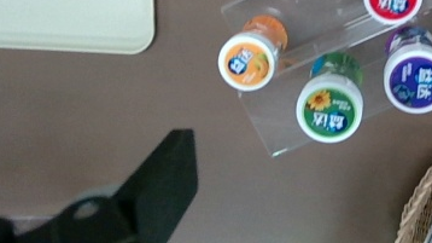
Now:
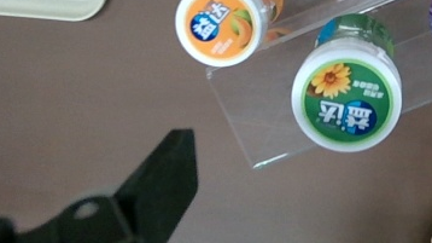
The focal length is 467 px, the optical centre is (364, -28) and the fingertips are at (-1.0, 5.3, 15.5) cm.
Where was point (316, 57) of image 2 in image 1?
[310, 86]
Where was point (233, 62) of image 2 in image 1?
[256, 87]
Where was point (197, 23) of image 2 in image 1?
[232, 63]
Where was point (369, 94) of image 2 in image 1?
[342, 108]
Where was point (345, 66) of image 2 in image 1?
[327, 92]
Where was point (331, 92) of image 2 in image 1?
[319, 107]
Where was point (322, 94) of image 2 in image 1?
[314, 109]
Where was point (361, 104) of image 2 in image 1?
[338, 113]
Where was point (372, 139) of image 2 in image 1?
[345, 134]
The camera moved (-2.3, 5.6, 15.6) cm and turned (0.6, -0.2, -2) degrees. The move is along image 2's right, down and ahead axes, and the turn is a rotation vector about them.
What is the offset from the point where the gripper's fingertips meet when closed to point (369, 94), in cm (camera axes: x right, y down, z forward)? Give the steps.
Same point in image 1: (342, 108)
Lens distortion: small
With the camera's turn undone = (342, 108) rotated by (-0.6, 0.2, 2) degrees = (339, 112)
Shift in x = 339 - 369 = -30 px
Pixels from centre = 339 - 364 = -25 px
Depth = (focal length · move right - pixels from centre · move ahead) / shift = (467 · (-2.3) - (-25) · 15.6) / (-30) = (-1074.1 - (-390)) / (-30) = -684.1 / (-30) = 22.8 cm
Right of the camera = (x - centre x) · depth / focal length = (369 - 364) · 22.8 / 467 = 0.2 cm
Down from the camera = (y - centre y) · depth / focal length = (94 - (-28)) · 22.8 / 467 = 6.0 cm
From the fingertips = (right, down, depth) - fingertips = (0.2, 6.0, 22.8) - (-1.0, 5.3, 15.5) = (1.2, 0.7, 7.3) cm
Would the fingertips close on that exact spot? no
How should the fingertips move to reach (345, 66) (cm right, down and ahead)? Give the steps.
Same point in image 1: (327, 92)
Lens distortion: small
With the camera's turn undone = (327, 92) rotated by (-0.6, 0.2, 2) degrees = (324, 96)
Shift in y = 96 - 66 = 30 px
Pixels from centre = 96 - (-28) = 124 px
Depth = (focal length · move down - pixels from centre · move ahead) / shift = (467 · 5.6 - 124 · 15.6) / 30 = (2615.2 - 1934.4) / 30 = 680.8 / 30 = 22.7 cm
Right of the camera = (x - centre x) · depth / focal length = (345 - 364) · 22.7 / 467 = -0.9 cm
Down from the camera = (y - centre y) · depth / focal length = (66 - (-28)) · 22.7 / 467 = 4.6 cm
From the fingertips = (right, down, depth) - fingertips = (-0.9, 4.6, 22.7) - (-1.0, 5.3, 15.5) = (0.1, -0.7, 7.2) cm
Would the fingertips close on that exact spot? no
